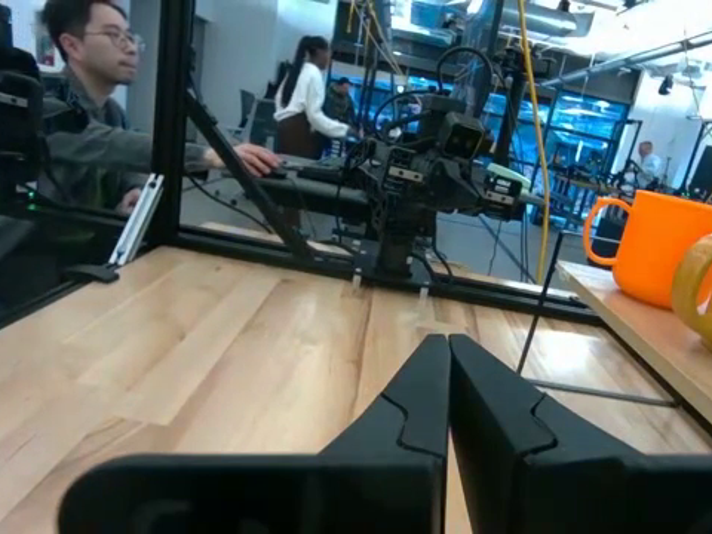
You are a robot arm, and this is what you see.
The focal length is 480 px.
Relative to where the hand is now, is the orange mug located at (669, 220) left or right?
right
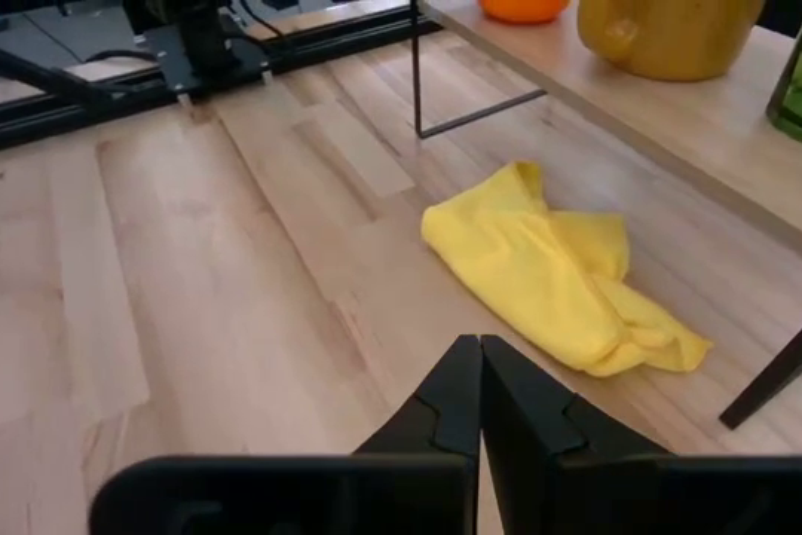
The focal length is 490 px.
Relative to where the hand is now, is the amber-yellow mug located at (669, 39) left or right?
right
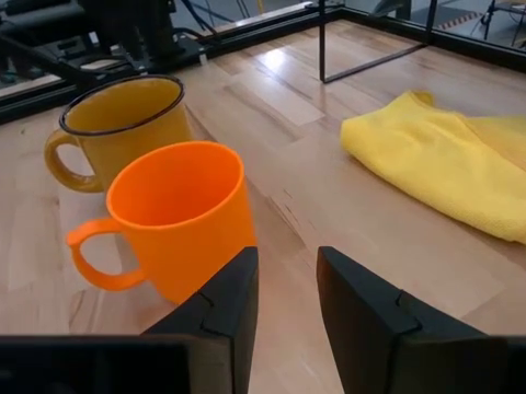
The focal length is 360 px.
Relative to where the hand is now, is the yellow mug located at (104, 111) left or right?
left
